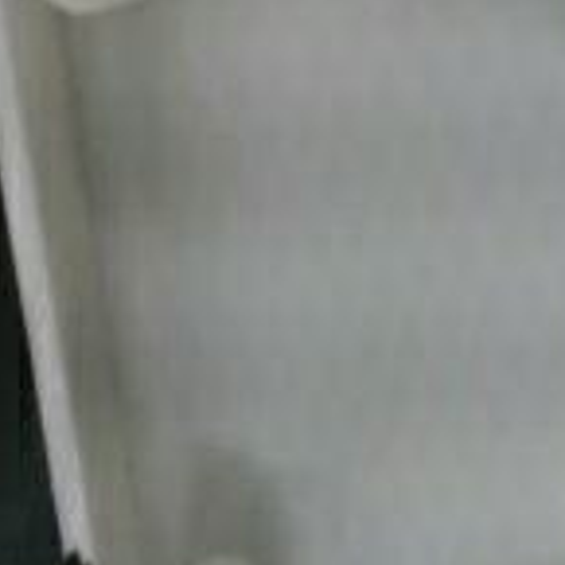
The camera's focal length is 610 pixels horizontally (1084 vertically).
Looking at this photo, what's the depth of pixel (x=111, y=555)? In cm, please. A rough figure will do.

roughly 15 cm

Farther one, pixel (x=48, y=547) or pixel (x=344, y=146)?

pixel (x=48, y=547)

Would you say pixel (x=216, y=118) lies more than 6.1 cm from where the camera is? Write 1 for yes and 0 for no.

1

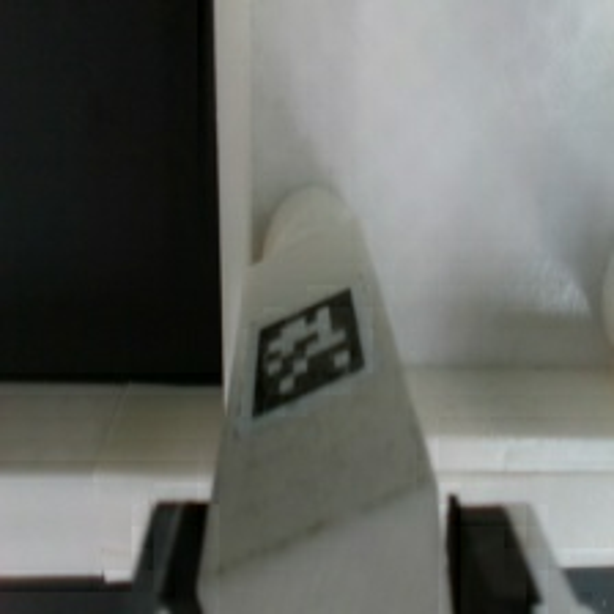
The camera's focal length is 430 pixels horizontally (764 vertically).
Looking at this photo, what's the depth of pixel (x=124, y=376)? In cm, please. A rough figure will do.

roughly 15 cm

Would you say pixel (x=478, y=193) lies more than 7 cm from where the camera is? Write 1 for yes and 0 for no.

1

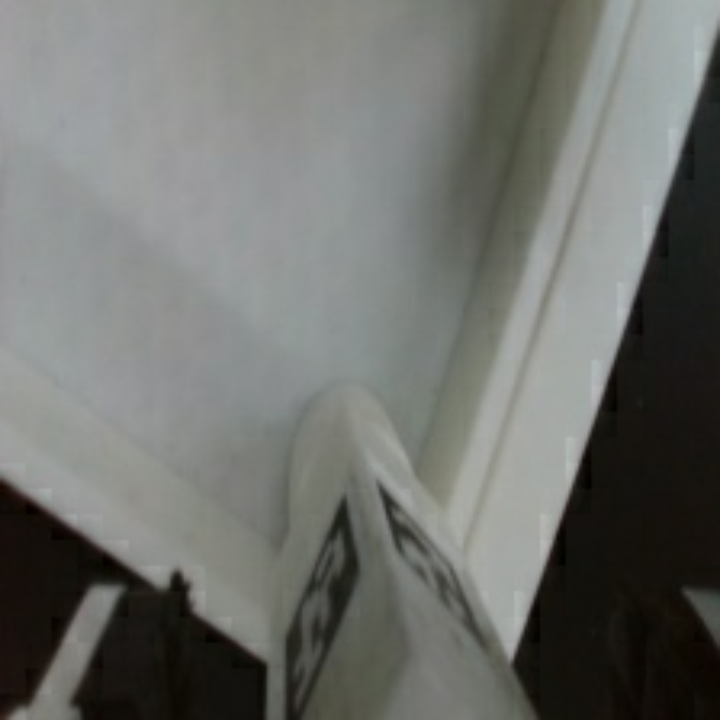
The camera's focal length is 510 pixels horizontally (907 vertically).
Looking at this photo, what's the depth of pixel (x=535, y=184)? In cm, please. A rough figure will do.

roughly 13 cm

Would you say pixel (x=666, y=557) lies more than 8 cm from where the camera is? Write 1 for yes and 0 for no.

1

